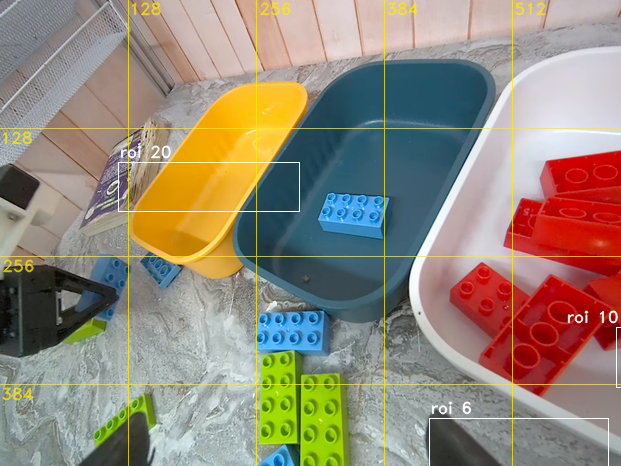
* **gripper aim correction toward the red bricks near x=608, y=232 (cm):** right 18.6; up 1.9
